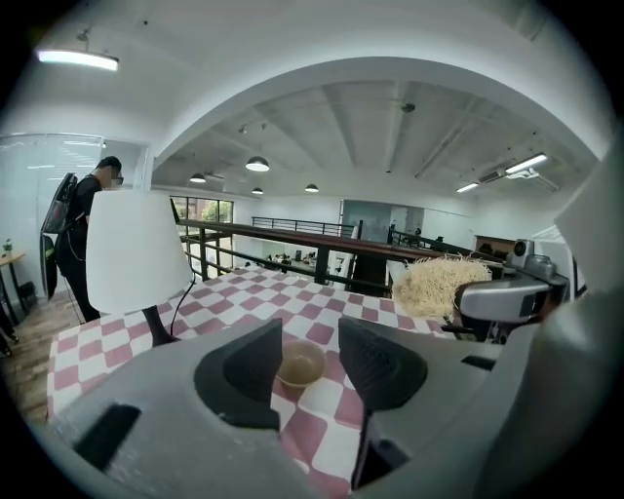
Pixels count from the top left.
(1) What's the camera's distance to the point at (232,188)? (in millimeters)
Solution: About 5365mm from the camera.
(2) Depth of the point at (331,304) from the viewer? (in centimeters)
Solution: The point at (331,304) sits about 57.0cm away.
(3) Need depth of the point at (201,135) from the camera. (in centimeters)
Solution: About 296.4cm from the camera.
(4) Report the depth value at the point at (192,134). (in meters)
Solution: It's roughly 1.319m from the lens.
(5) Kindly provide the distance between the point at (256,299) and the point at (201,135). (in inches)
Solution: Roughly 199.8in in a straight line.
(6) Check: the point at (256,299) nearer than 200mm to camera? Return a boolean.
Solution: false
